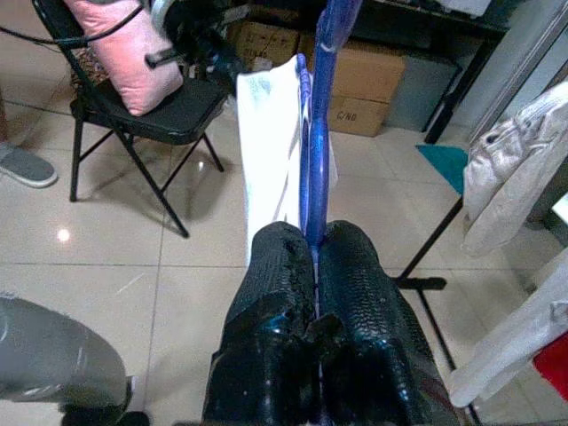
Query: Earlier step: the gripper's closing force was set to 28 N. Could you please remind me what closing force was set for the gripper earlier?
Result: The gripper's closing force was set to 28 N.
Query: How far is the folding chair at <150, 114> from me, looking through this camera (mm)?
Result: 970 mm
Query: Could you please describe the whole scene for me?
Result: A black gripper is holding a blue-purple hanger, with white fabric beyond it, above a shiny tiled floor. A black folding chair with a pink cushion is at the upper left, and brown cardboard boxes sit at the back. Pale fabric is visible on the right, and part of a grey shoe shows at the left edge.
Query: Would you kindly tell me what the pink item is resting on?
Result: The black chair
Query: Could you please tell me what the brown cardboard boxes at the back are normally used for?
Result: Storing or shipping things
